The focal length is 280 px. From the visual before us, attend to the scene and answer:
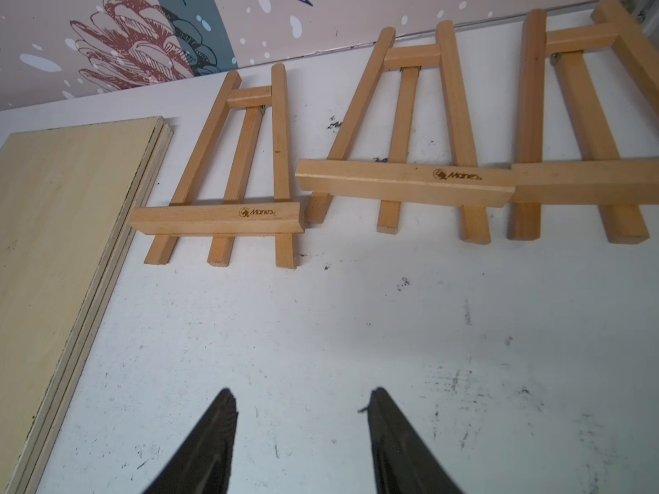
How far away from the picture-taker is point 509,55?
0.371 meters

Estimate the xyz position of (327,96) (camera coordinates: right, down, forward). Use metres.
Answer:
(-0.005, -0.196, 0.385)

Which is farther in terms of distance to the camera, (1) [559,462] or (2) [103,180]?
(2) [103,180]

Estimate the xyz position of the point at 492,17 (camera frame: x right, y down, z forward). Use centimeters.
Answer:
(23.5, -31.2, 42.8)

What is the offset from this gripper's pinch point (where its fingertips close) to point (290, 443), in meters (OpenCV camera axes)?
(-0.024, 0.099, 0.130)

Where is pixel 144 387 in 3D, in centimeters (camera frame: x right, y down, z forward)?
(-18.0, 12.7, 25.2)

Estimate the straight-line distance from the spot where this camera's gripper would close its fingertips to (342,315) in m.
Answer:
0.169

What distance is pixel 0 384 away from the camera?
0.798 feet

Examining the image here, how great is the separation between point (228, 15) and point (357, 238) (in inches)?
15.55

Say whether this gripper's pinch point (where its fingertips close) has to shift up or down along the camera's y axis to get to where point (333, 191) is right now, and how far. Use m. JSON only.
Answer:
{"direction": "up", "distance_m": 0.104}

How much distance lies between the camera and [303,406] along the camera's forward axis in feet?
0.771

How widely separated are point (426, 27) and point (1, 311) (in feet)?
2.168

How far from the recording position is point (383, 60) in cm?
35.5

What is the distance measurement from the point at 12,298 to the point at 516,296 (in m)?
0.522

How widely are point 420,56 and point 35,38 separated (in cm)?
62.6

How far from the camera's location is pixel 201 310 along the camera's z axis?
27.9 centimetres

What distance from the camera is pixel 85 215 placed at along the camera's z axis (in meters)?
0.318

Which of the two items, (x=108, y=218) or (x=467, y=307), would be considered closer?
(x=467, y=307)

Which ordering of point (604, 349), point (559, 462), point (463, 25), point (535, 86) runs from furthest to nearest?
1. point (463, 25)
2. point (535, 86)
3. point (604, 349)
4. point (559, 462)

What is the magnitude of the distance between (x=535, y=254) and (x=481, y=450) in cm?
15.9

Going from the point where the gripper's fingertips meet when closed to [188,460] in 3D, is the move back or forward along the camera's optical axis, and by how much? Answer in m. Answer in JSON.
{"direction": "back", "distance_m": 0.033}

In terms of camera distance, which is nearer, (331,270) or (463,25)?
(331,270)

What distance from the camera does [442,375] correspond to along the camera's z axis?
0.774ft

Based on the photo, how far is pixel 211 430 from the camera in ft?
0.234

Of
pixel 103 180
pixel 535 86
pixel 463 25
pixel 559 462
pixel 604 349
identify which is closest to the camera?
pixel 559 462

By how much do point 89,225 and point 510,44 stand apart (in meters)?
0.572

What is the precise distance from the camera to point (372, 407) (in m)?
0.093
